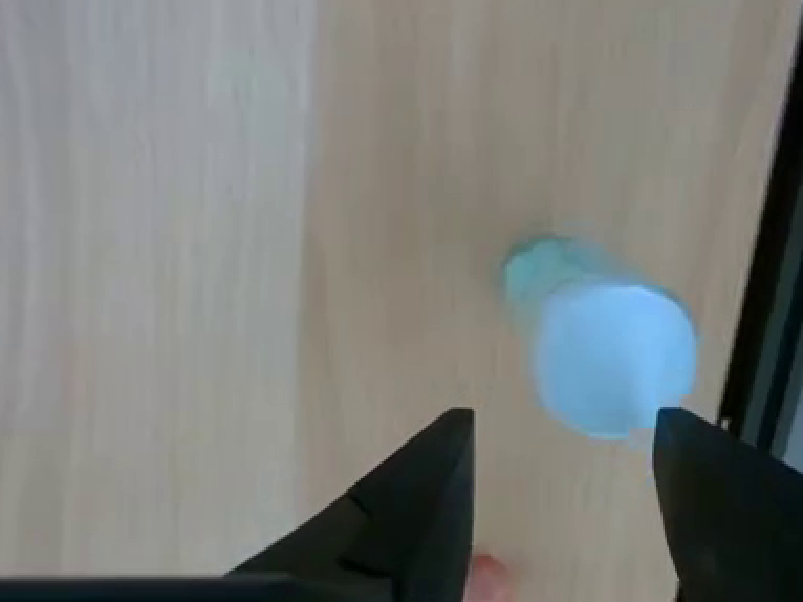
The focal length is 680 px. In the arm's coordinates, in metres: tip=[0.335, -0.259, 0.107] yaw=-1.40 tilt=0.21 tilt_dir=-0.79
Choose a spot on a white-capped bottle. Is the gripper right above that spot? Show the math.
White-capped bottle: at (613, 353)
Where the gripper would land: (495, 341)
Offset right in the image ~ 0.008 m
Offset up in the image ~ 0.014 m
Image right, in the arm's axes = (cos(yaw), sin(yaw)) = (cos(-1.40), sin(-1.40)) = (0.170, -0.985)
Image up, in the arm's axes = (-sin(yaw), cos(yaw)) = (0.985, 0.170)
Move = offset right * image right + offset up * image up = 0.008 * (0.170, -0.985) + 0.014 * (0.985, 0.170) = (0.015, -0.005) m
Target = tip + move = (0.335, -0.259) + (0.015, -0.005) = (0.350, -0.264) m
Length of the move = sqrt(0.015**2 + (-0.005)**2) = 0.016 m
Lined up (within 0.02 m)? 0.016 < 0.02, so yes
